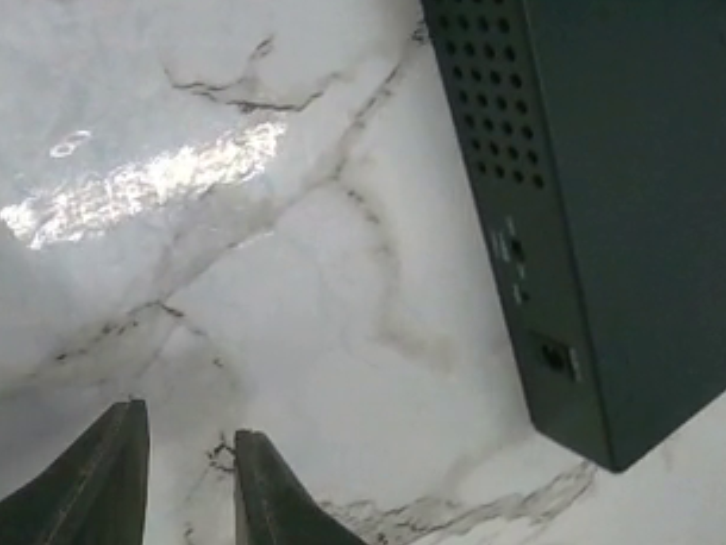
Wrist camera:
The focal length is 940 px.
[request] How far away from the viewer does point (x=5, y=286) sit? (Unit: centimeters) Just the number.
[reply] 14.6
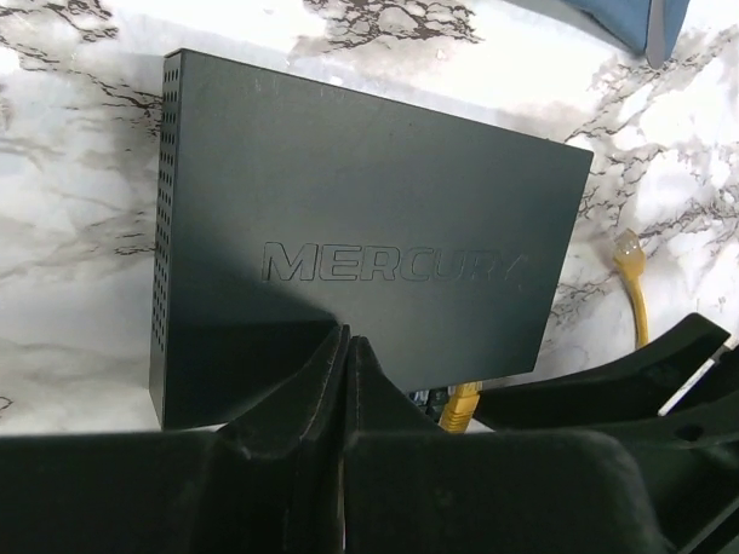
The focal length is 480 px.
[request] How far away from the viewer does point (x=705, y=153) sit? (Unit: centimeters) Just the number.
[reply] 28.9
